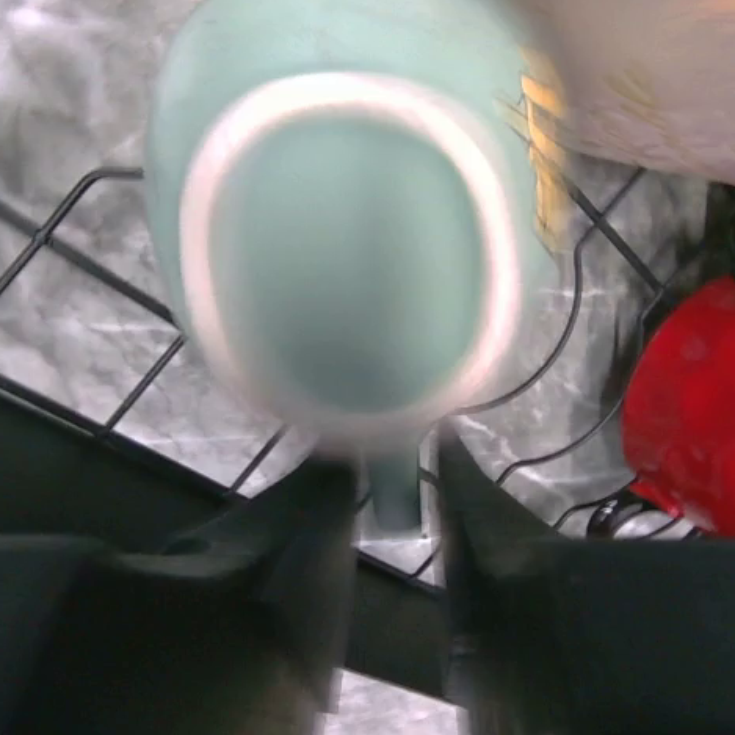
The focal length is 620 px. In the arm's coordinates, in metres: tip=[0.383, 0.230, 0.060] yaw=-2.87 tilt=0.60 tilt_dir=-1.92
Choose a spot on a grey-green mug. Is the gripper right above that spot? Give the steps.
Grey-green mug: at (343, 181)
Spot straight below the gripper: (345, 364)
Error right in the picture ~ -0.019 m
Error up in the picture ~ 0.065 m
Picture right, in the arm's axes = (cos(yaw), sin(yaw)) = (cos(-2.87), sin(-2.87)) = (-0.963, -0.268)
Picture up, in the arm's axes = (-sin(yaw), cos(yaw)) = (0.268, -0.963)
Move = error right * picture right + error up * picture up = -0.019 * (-0.963, -0.268) + 0.065 * (0.268, -0.963) = (0.036, -0.058) m
Goal = tip + move = (0.383, 0.230) + (0.036, -0.058) = (0.419, 0.172) m
Length of the move = sqrt(0.036**2 + (-0.058)**2) = 0.068 m
Lined up (within 0.02 m)? 0.068 >= 0.02, so no
